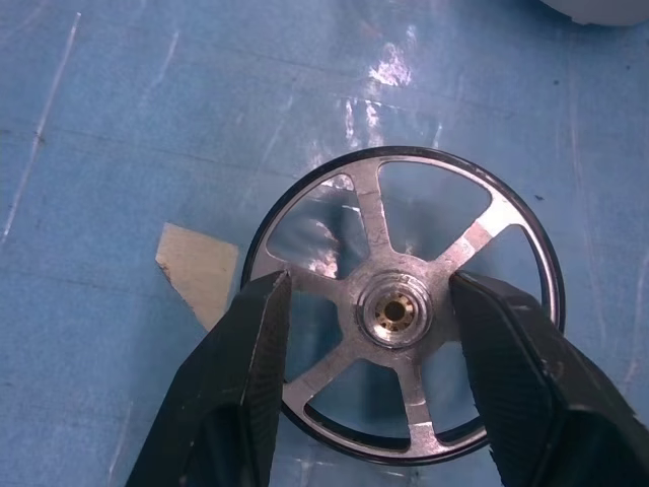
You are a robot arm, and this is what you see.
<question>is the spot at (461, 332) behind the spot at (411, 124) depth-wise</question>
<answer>No</answer>
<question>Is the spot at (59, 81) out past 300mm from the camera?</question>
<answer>No</answer>
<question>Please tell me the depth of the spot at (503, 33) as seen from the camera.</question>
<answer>The depth is 148mm.</answer>
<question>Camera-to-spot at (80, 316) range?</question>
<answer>It's 126mm away.</answer>
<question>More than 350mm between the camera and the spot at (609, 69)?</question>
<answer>No</answer>
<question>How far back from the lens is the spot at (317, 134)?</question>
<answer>Roughly 137mm.</answer>
